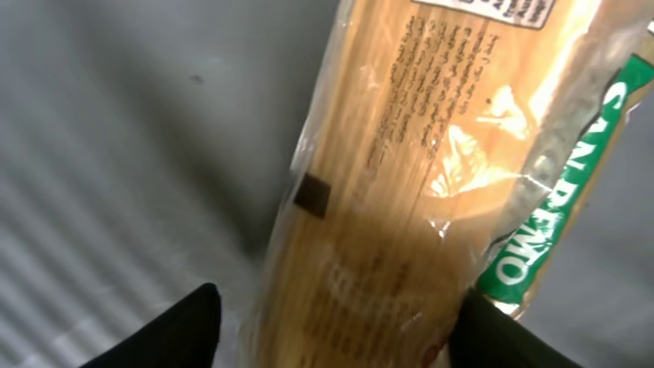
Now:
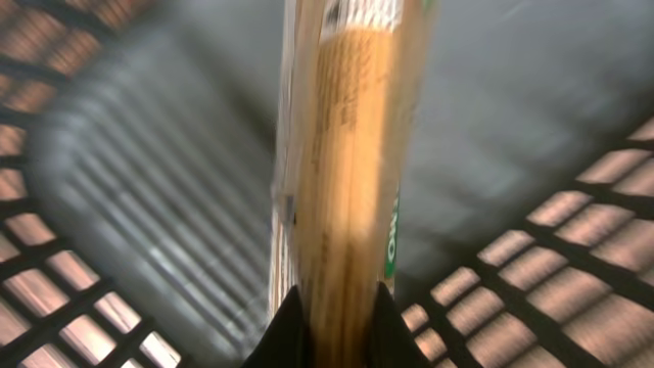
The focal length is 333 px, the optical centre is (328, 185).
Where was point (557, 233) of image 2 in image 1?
out of view
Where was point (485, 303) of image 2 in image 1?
out of view
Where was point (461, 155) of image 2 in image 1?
[568, 267]
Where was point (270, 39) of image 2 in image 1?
[239, 20]
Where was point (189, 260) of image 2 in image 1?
out of view
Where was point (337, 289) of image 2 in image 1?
moved
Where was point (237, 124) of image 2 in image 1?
[168, 177]
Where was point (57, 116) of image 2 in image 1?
out of view
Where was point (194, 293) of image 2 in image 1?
out of view
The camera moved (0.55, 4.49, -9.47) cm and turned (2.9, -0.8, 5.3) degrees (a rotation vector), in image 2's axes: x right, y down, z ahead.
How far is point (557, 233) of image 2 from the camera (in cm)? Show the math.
Match in image 1: out of view, so can't triangulate
Estimated depth ≈ 17.2 cm
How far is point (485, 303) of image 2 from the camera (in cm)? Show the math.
Match in image 1: out of view, so can't triangulate
Estimated depth ≈ 16.9 cm
